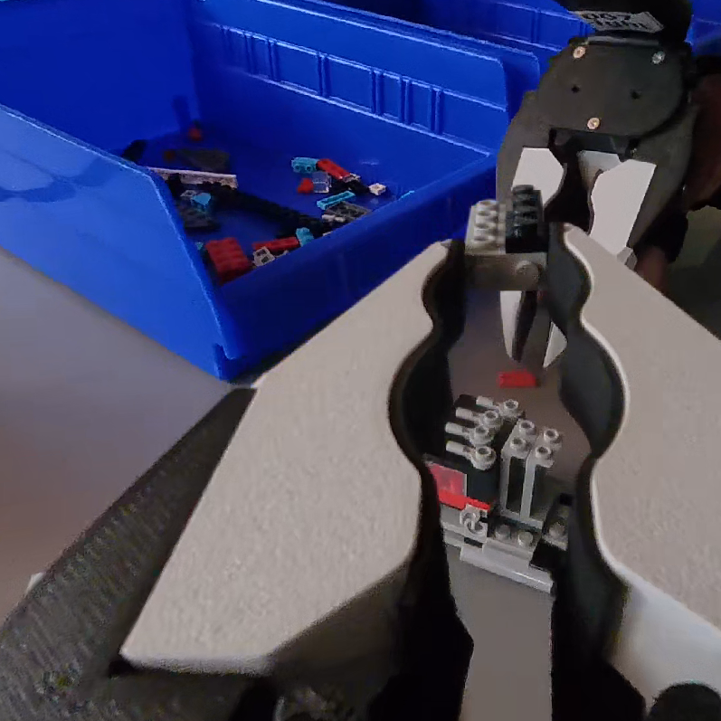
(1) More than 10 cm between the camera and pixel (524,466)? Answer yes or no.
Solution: yes
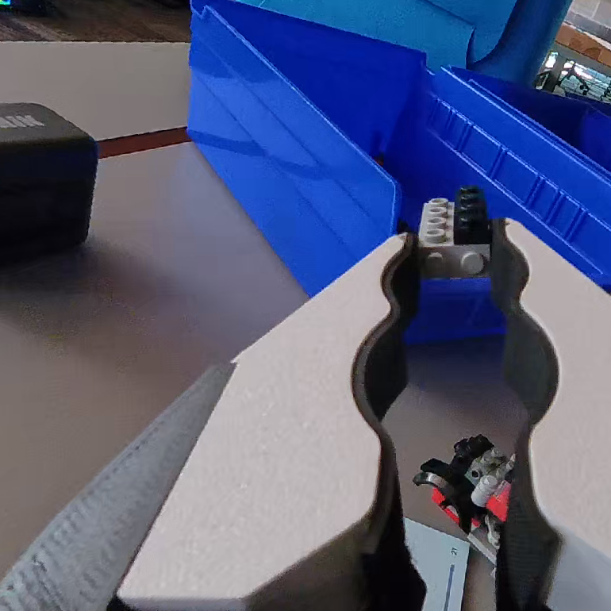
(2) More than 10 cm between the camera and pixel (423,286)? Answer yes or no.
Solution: yes
